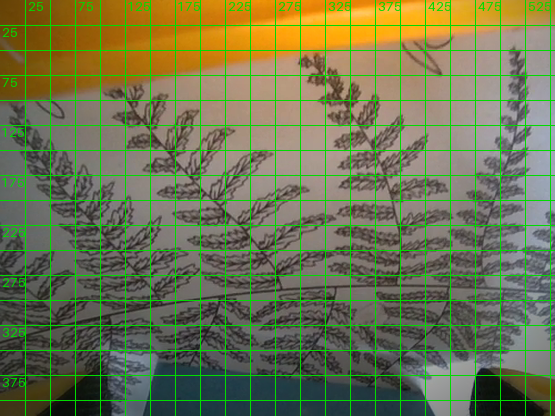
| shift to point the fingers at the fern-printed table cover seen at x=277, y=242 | 2mm left; 32mm up |
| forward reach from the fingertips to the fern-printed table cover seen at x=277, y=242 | 8mm |
